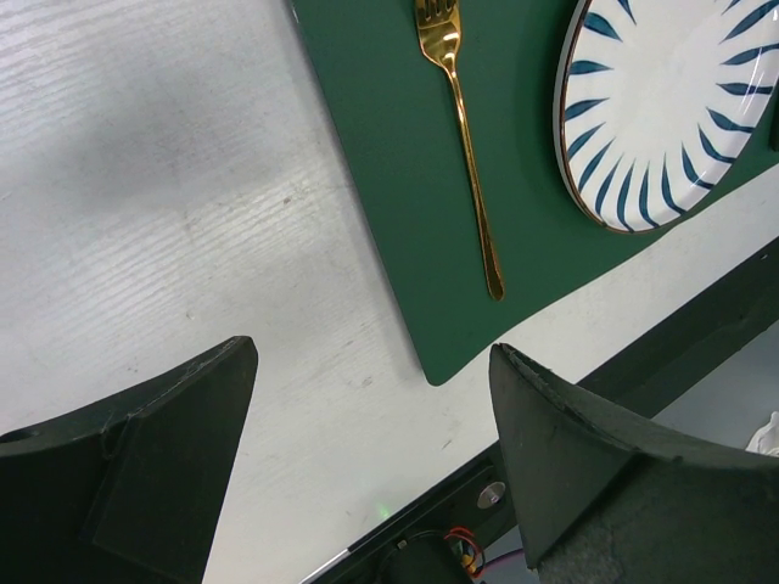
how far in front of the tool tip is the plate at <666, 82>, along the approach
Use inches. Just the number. 8.6
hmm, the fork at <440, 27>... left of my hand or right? right
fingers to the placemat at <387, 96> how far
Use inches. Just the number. 5.5
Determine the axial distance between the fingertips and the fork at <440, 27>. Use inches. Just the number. 6.4
